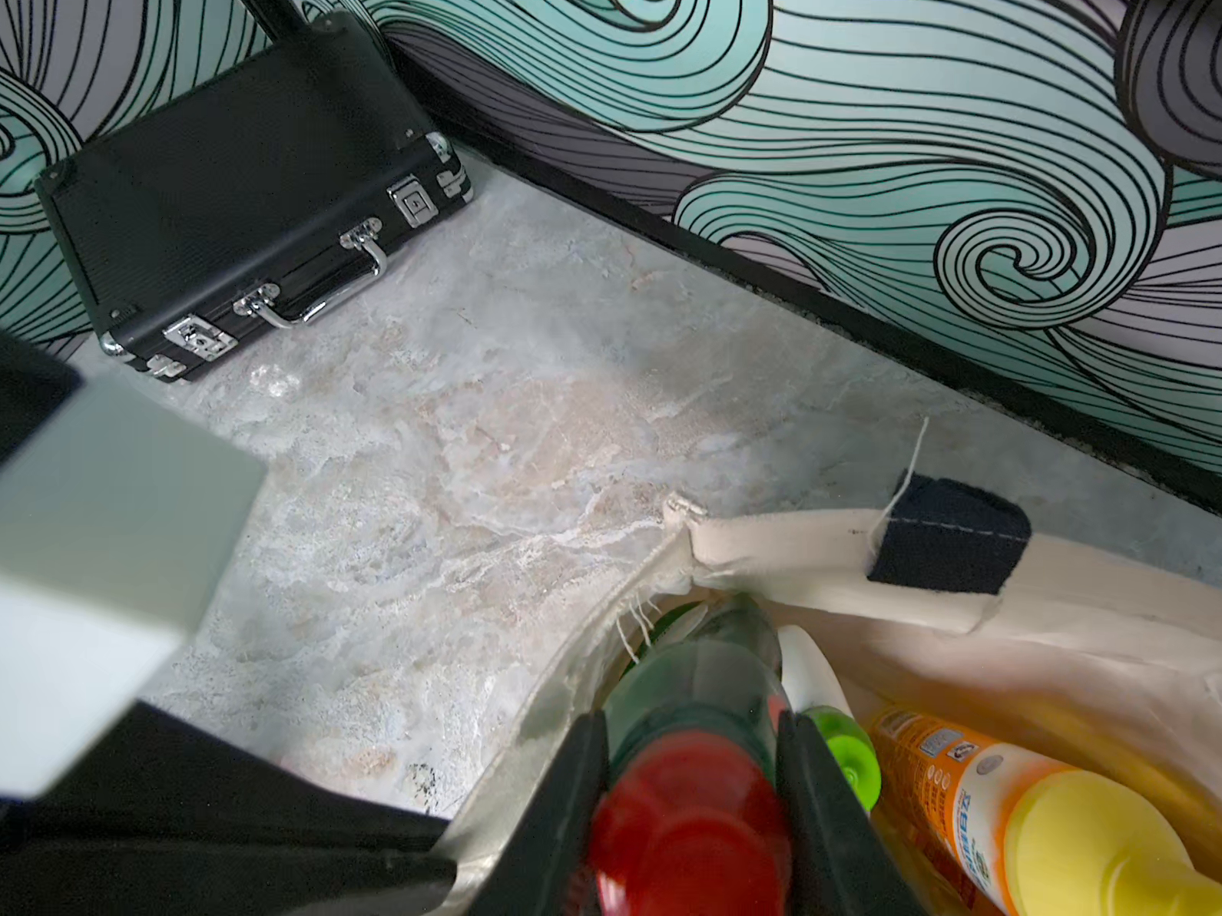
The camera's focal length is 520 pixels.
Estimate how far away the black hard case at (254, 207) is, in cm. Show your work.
Physical size ≈ 20.4 cm
Endpoints: (186, 94), (312, 303)
Size in pixels = sqrt((312 - 186)^2 + (303 - 94)^2) = 244 px
Distance from the camera = focal length * physical size / size in pixels = 520 * 20.4 / 244 = 43.5 cm
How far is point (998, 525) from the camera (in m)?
0.143
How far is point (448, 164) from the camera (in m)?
0.450
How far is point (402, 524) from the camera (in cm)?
40.1
